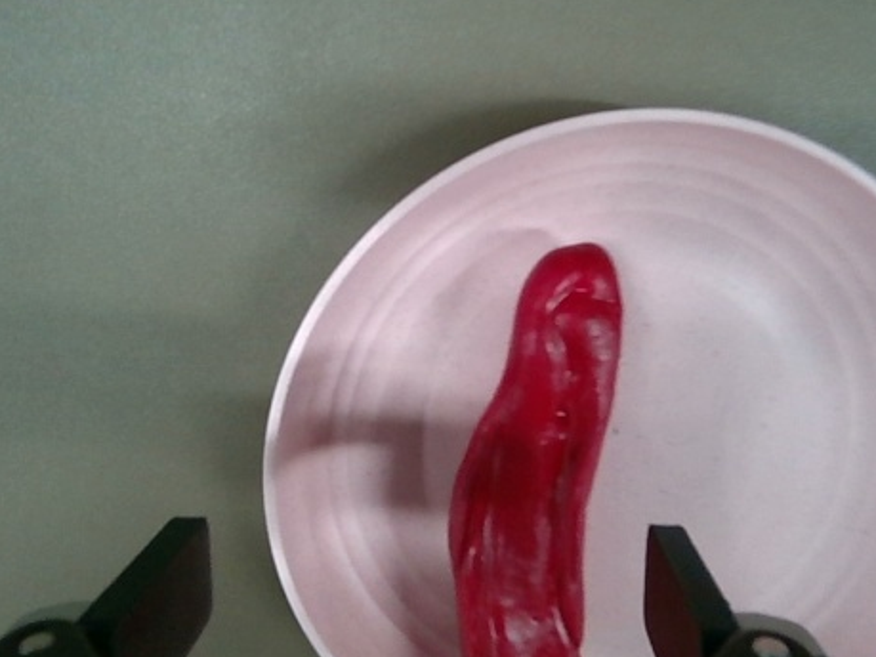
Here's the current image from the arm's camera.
If you cut the photo in half but wanted to keep the part of the pink plate at column 802, row 421, which half would you keep, left or right? right
Between the pink plate at column 802, row 421 and the image centre, which has the smaller pixel x-coordinate, the object or the centre? the centre
